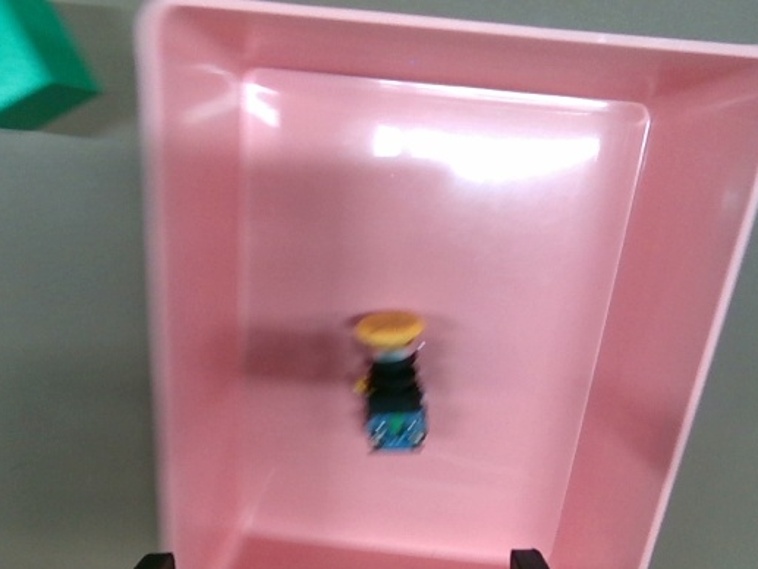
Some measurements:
If the pink tray at pixel column 540, row 189 were pushed directly toward the centre of the photo, which way would it move in the image, left or right?
A) right
B) left
-> B
Would swinging the camera left bring the green cube at pixel column 2, row 59 closer to the middle of the image?
A) no
B) yes
-> B
Suppose the photo fades out column by column, beginning on the right. Is the pink tray at pixel column 540, row 189 gone before the middle of the picture?
A) no
B) yes
-> B
